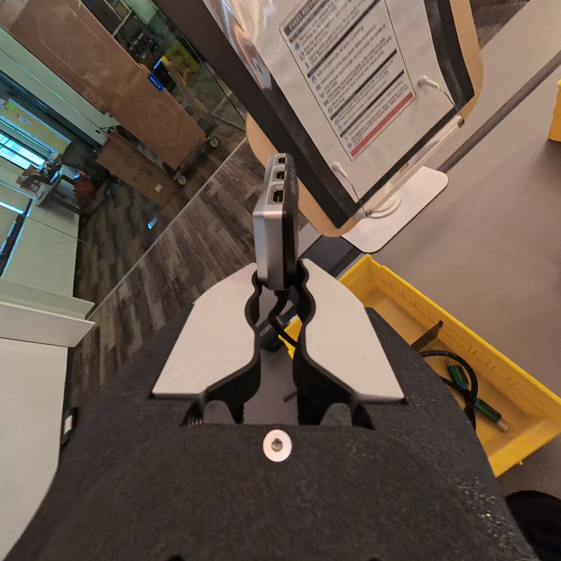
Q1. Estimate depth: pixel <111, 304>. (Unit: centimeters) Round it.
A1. I'd estimate 271 cm.

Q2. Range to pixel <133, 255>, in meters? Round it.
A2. Close to 2.90 m.

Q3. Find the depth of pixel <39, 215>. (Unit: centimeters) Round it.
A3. That's 398 cm.

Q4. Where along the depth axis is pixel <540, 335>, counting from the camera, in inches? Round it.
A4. Looks like 13 in.

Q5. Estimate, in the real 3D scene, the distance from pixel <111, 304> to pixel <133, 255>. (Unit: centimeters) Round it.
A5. About 63 cm, straight-line.

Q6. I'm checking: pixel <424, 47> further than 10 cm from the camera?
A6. yes

